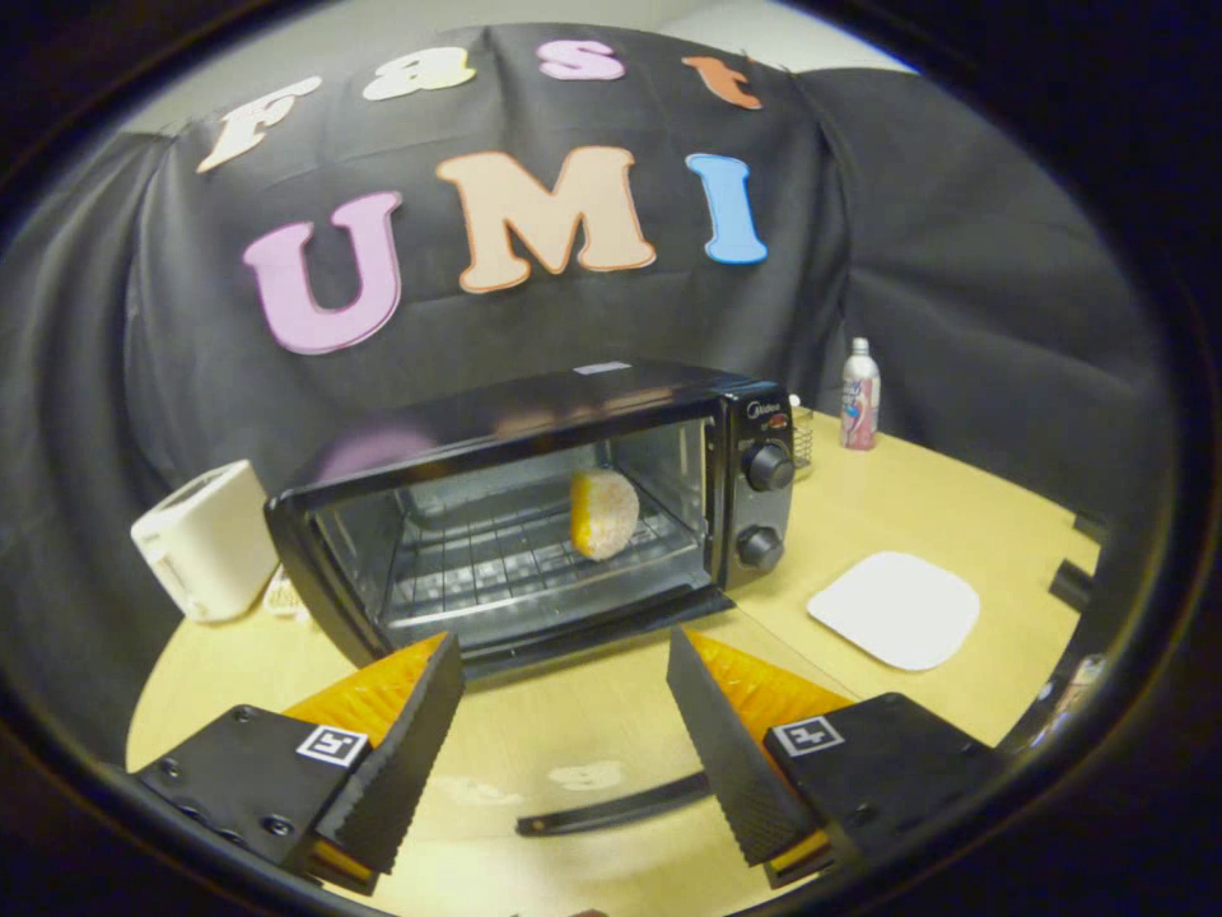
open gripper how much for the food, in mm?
Approximately 46 mm
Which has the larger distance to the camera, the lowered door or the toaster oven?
The toaster oven
